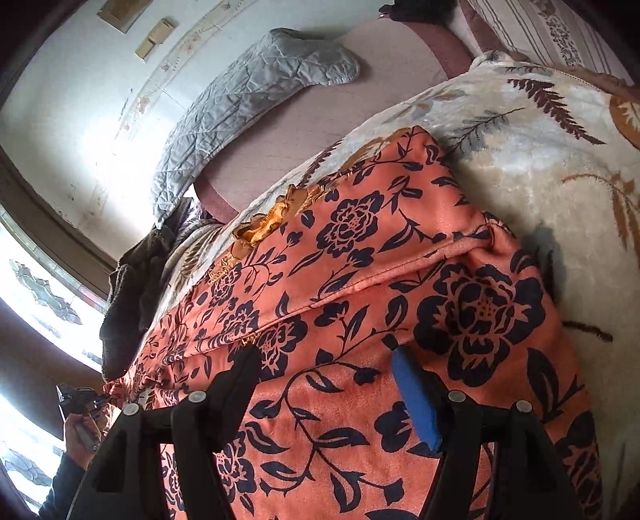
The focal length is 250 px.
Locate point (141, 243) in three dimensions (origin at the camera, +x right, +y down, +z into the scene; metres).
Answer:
(-0.600, -0.127, 0.637)

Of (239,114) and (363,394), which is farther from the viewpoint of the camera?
(239,114)

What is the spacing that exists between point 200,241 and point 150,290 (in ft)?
0.721

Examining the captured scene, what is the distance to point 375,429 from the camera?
0.109 m

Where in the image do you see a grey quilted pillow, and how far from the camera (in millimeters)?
(248, 104), 375 millimeters

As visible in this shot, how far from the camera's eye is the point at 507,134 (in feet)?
0.510

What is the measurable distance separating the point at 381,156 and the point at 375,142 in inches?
4.29

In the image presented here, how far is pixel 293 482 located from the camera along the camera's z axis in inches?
4.33

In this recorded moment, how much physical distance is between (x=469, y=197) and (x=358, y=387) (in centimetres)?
15.9

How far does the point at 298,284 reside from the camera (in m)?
0.200

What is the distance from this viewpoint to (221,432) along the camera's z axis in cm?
6.3

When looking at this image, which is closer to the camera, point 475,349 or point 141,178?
point 475,349

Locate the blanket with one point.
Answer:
(540, 160)

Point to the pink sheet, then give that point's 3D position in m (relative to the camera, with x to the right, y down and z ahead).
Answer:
[320,120], at (-0.009, -0.339, 0.438)

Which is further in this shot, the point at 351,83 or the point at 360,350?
the point at 351,83

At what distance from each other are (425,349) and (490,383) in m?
0.039

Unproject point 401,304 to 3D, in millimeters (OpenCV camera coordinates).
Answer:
(45, 14, 140)

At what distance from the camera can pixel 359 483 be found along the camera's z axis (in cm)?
9.4

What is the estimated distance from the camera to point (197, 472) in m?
0.042

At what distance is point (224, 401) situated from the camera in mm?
72
